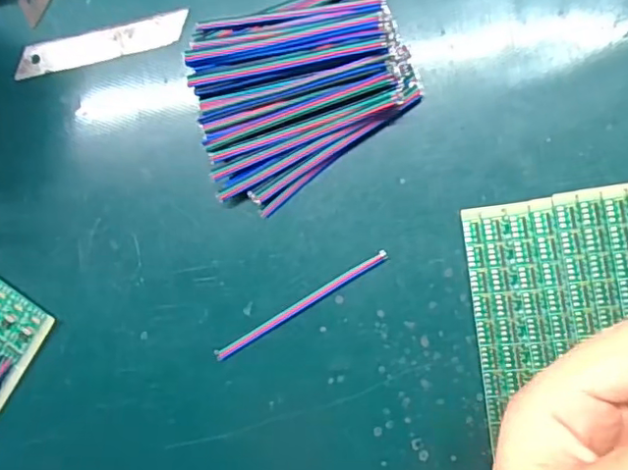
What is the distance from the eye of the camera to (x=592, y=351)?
183mm

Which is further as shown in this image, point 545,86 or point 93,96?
point 93,96

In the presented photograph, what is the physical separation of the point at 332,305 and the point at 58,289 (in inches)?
5.74

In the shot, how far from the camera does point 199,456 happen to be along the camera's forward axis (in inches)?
11.44

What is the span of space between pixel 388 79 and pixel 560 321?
0.136 m

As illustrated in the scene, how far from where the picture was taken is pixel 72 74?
12.26 inches

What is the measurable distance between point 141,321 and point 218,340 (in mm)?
42

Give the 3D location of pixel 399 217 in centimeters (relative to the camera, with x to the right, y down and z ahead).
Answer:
(4.3, -0.9, 28.5)

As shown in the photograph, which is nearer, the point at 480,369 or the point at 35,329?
the point at 480,369

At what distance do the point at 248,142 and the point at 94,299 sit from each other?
0.116 metres

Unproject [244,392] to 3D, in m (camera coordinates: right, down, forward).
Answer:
(-0.035, 0.080, 0.289)

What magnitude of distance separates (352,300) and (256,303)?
4.9 centimetres

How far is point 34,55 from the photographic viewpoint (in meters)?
0.312

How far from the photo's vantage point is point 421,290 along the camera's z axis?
28.1 centimetres

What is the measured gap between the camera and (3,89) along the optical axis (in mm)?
320

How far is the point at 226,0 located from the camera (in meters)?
0.297

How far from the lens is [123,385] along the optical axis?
298 mm

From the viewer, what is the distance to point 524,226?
267 mm

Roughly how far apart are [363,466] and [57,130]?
238 millimetres

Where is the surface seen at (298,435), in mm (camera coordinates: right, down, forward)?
(-8, 100, 285)
